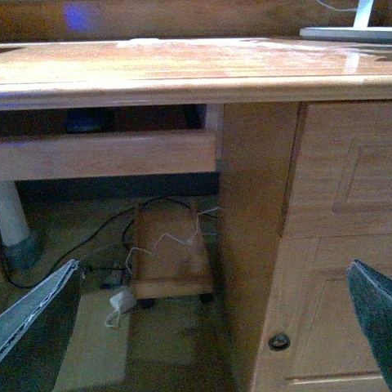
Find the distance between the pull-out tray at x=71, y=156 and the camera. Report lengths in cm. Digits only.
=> 35.9
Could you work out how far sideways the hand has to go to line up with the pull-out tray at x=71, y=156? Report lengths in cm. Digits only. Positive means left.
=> 13.5
